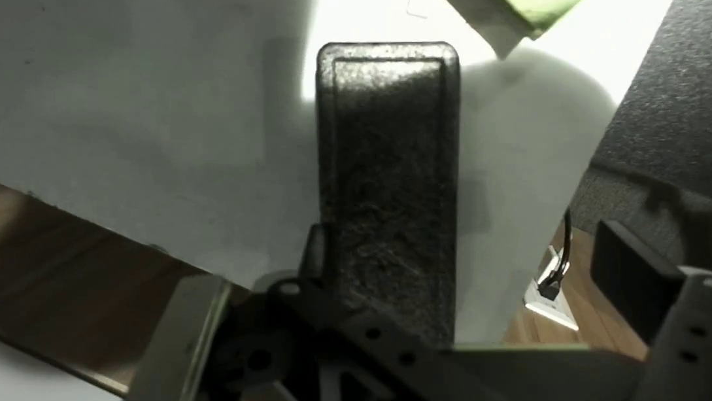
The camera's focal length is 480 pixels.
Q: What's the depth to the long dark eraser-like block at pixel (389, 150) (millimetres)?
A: 179mm.
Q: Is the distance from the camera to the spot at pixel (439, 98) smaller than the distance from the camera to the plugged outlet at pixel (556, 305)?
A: Yes.
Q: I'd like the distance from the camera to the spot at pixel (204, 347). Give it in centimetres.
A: 9.4cm.
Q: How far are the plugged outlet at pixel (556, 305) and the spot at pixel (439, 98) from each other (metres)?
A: 0.640m.
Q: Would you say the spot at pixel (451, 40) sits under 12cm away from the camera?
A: No.
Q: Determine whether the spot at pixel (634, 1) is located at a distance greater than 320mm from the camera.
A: No.
